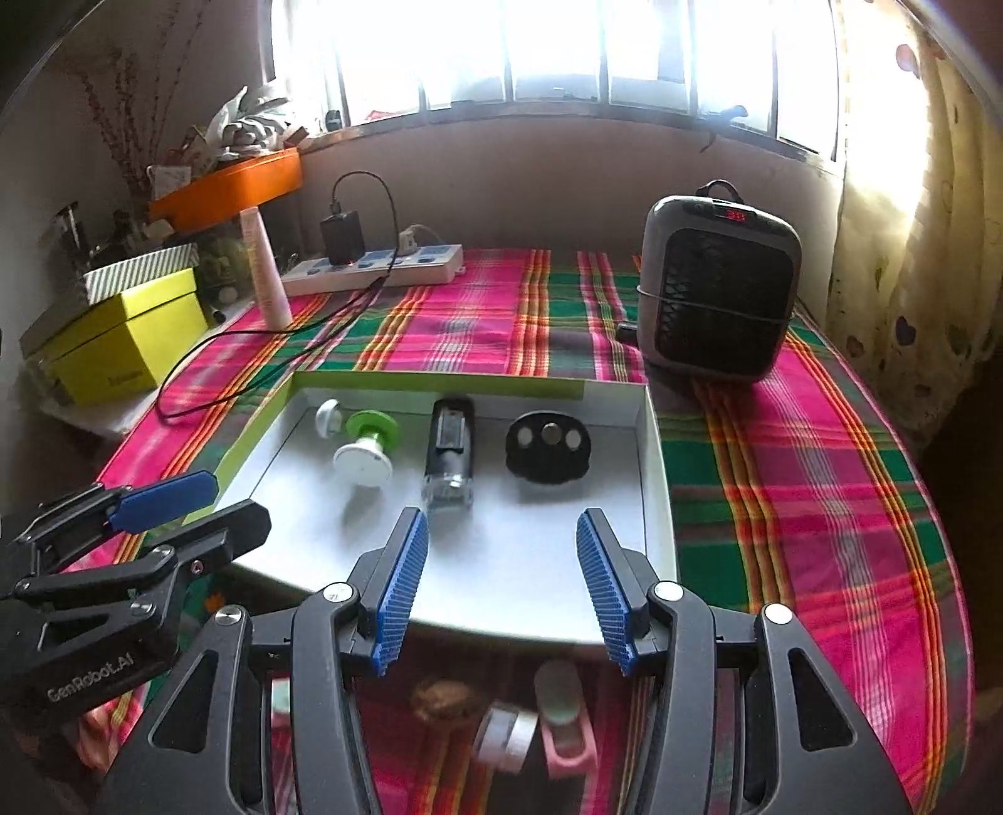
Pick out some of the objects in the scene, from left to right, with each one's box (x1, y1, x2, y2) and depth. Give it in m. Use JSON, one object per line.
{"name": "orange box", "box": [149, 148, 303, 234], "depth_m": 0.373}
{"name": "white shallow box", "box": [217, 372, 677, 646], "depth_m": 0.175}
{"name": "white power strip", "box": [282, 244, 463, 297], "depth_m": 0.410}
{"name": "black power adapter", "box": [320, 207, 366, 266], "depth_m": 0.425}
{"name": "green white plastic object", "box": [333, 410, 400, 488], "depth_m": 0.198}
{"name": "black cylindrical device", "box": [423, 397, 475, 511], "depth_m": 0.190}
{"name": "white tape roll", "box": [473, 702, 538, 774], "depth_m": 0.099}
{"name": "black oval object", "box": [505, 411, 591, 485], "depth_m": 0.207}
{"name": "pink plastic object", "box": [534, 660, 598, 780], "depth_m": 0.102}
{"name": "black portable heater", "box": [637, 180, 801, 382], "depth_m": 0.209}

